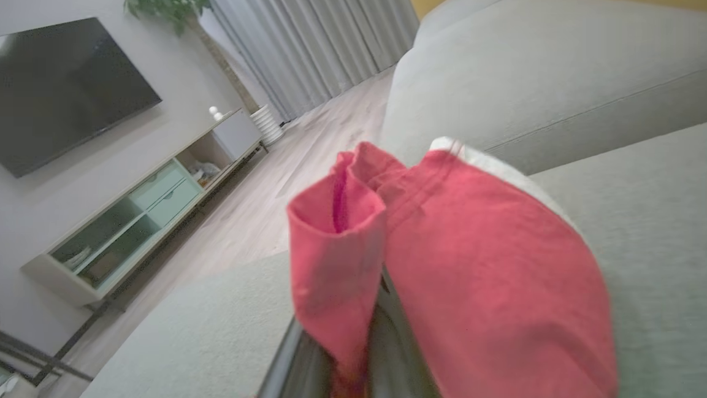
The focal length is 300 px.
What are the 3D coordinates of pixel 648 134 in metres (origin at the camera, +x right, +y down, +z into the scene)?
(0.363, -0.080, 0.372)

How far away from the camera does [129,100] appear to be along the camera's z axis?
7.265 feet

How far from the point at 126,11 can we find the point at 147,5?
0.187 meters

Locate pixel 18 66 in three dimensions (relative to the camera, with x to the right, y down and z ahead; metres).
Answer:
(-1.952, -0.781, 1.686)

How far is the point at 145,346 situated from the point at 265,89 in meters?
3.768

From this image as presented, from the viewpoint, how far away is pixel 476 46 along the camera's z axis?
0.758 m

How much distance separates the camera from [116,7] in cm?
241.3

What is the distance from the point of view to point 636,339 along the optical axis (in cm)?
13.2

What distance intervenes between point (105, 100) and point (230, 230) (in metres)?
1.358

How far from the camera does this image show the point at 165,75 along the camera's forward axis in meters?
2.635

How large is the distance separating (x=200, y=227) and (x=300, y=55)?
227.8 cm

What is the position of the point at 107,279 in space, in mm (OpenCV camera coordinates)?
(-1403, 458, 1633)

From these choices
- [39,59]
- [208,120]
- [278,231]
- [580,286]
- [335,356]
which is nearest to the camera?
[335,356]

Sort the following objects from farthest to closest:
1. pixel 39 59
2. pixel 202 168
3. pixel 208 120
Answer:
pixel 208 120, pixel 202 168, pixel 39 59

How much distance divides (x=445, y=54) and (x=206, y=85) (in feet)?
9.182

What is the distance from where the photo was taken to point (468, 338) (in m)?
0.122

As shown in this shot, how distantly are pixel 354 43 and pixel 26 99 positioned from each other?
2703mm

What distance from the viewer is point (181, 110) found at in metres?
2.670

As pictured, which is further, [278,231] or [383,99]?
[383,99]

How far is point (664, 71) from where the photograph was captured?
1.192ft

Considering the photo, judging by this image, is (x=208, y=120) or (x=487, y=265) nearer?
(x=487, y=265)

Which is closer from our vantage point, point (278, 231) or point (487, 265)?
point (487, 265)

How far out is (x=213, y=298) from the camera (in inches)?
15.79
